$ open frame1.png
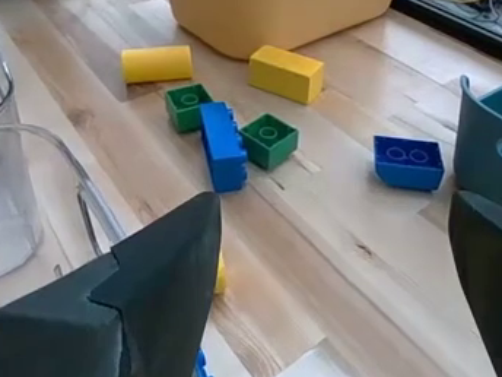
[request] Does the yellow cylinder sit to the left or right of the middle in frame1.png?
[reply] left
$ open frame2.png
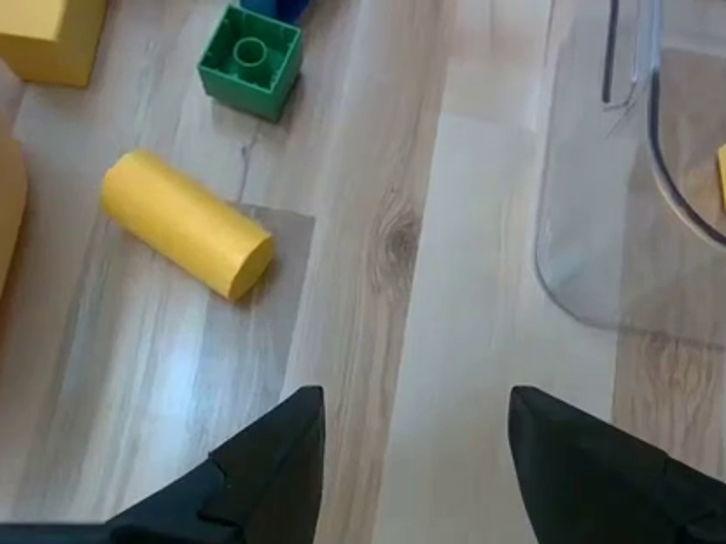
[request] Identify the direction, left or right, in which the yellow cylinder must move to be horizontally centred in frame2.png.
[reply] right
